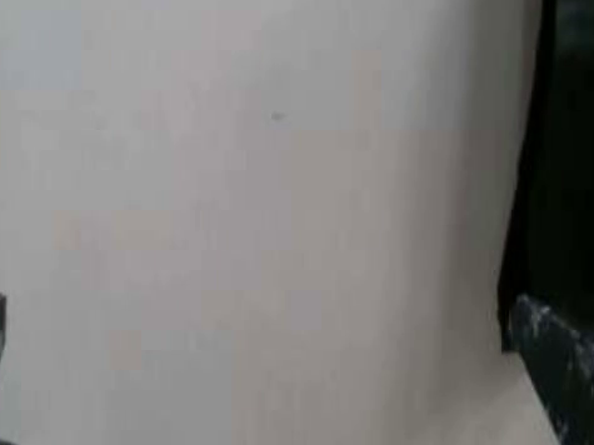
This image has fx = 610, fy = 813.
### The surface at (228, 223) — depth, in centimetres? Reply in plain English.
From where the picture was taken, the surface at (228, 223) is about 49 cm away.

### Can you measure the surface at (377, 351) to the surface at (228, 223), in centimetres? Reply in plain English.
Taking depth into account, the surface at (377, 351) and the surface at (228, 223) are 14 cm apart.

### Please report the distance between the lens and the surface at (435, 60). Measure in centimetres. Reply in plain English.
Looking through the camera, the surface at (435, 60) is about 47 cm away.

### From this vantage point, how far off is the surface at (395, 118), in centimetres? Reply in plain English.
The distance between the lens and the surface at (395, 118) is 47 cm.

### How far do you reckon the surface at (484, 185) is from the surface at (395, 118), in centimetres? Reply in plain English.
The distance from the surface at (484, 185) to the surface at (395, 118) is 7 cm.

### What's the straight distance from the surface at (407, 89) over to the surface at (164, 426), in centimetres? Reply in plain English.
Taking depth into account, the surface at (407, 89) and the surface at (164, 426) are 28 cm apart.

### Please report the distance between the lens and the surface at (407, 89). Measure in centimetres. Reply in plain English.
The surface at (407, 89) sits 47 cm from the camera.

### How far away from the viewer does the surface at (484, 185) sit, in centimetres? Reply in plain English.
The camera depth at the surface at (484, 185) is 47 cm.

